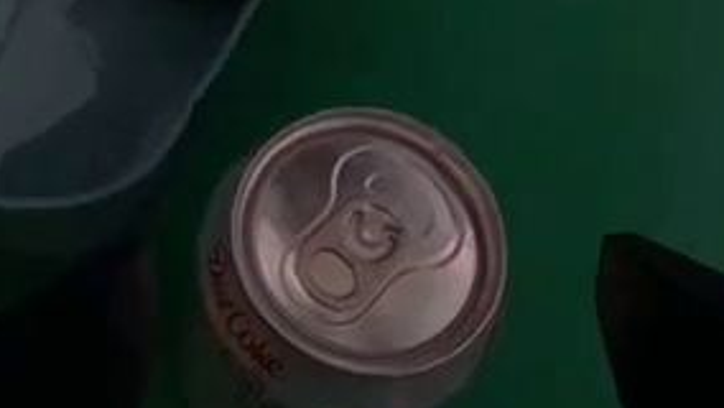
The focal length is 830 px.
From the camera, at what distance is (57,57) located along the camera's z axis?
29.4 cm

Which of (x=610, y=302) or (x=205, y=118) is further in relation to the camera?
(x=205, y=118)

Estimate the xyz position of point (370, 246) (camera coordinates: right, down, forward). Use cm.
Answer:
(0.1, 0.8, 16.2)

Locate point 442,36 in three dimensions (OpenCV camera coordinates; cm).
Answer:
(3.3, -7.0, 34.6)

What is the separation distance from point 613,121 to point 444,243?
21.0cm

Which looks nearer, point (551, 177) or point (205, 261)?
point (205, 261)

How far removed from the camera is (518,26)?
359mm

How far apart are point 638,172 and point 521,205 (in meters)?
0.055

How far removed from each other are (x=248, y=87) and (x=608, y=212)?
5.79 inches

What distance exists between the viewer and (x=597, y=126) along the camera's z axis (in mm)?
348

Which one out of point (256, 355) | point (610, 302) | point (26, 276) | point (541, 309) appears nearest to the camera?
point (610, 302)

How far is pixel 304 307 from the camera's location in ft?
0.507

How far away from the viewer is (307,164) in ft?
0.541

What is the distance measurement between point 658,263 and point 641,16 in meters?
0.310

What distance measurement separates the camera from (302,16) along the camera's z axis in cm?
33.2

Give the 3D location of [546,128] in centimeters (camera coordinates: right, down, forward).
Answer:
(7.3, -3.1, 34.1)

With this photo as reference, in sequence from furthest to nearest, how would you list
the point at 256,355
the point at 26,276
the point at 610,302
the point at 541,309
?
the point at 541,309 → the point at 26,276 → the point at 256,355 → the point at 610,302

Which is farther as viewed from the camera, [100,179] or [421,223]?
[100,179]

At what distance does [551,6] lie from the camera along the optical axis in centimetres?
36.8

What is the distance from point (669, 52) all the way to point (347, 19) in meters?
0.145

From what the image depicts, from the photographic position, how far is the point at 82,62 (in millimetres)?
295

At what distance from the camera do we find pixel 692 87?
369mm

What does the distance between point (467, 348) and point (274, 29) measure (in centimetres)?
19.9
